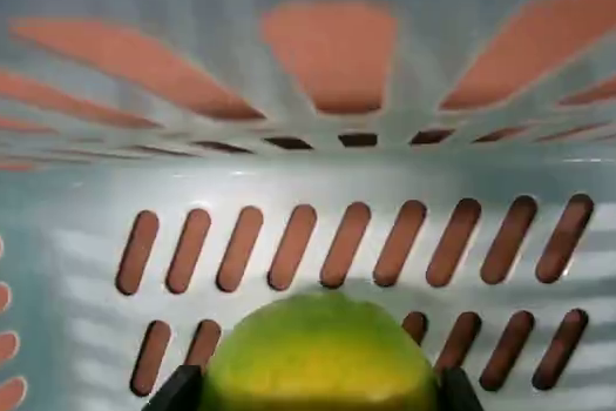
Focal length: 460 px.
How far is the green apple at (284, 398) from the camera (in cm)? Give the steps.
Real span ≈ 6.7 cm
Opposite edges: (201, 398), (437, 398)
Span in the image = 437 - 201 = 236 px
Depth = focal length × real span / span in the image = 460 × 6.7 / 236 = 13.1 cm
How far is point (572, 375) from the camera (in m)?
0.190
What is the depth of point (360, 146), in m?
0.146
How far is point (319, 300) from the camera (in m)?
0.149
